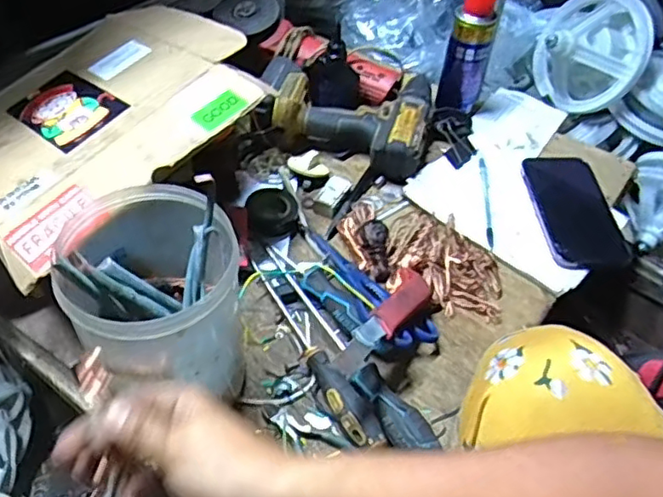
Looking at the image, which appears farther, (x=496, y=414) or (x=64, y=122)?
(x=64, y=122)

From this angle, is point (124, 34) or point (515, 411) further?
point (124, 34)

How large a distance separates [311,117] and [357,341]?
34.1 cm

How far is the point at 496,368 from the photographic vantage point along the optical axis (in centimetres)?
42.5

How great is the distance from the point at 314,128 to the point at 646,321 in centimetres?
52.0

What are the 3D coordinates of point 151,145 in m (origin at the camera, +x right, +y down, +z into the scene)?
(-0.159, -0.092, 0.531)

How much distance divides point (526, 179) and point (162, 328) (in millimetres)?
508

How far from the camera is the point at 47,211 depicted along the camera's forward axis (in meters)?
0.502

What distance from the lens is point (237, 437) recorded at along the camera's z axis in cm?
32.2

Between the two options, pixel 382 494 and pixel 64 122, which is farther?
pixel 64 122

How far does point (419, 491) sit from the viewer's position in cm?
31.4

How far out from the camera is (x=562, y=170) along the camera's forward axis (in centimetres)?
74.5

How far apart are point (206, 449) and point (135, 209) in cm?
25.7

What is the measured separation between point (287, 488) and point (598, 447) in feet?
0.538

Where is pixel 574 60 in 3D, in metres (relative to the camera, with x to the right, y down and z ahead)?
(0.330, -0.257, 0.868)

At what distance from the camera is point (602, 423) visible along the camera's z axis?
15.19 inches

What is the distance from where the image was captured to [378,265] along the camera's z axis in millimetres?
652

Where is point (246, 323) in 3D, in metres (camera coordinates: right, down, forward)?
(-0.085, 0.075, 0.607)

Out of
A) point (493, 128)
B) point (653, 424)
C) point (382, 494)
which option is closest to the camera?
point (382, 494)

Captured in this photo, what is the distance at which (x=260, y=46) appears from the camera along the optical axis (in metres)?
0.843

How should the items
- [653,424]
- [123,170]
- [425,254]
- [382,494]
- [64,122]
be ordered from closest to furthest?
[382,494] < [653,424] < [123,170] < [64,122] < [425,254]

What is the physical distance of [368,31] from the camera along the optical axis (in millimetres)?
949

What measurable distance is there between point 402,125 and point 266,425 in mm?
386
